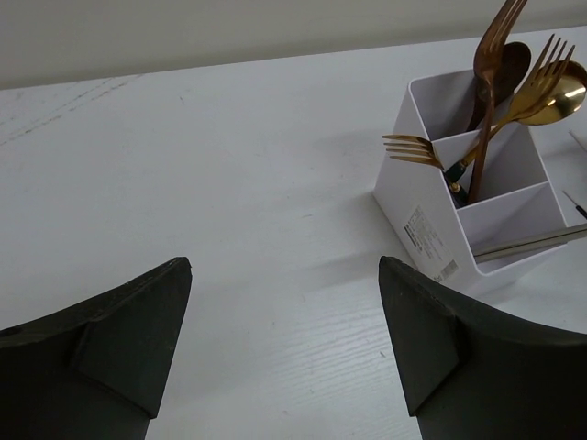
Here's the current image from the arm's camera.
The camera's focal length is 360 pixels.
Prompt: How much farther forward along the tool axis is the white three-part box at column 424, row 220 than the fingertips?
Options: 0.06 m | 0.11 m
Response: 0.11 m

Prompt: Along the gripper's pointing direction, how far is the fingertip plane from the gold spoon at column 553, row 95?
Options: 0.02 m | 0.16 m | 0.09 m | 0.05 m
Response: 0.16 m

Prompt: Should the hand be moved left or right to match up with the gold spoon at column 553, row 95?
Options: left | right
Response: right

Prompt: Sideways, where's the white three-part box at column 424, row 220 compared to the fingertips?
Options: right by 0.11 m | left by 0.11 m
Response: right by 0.11 m

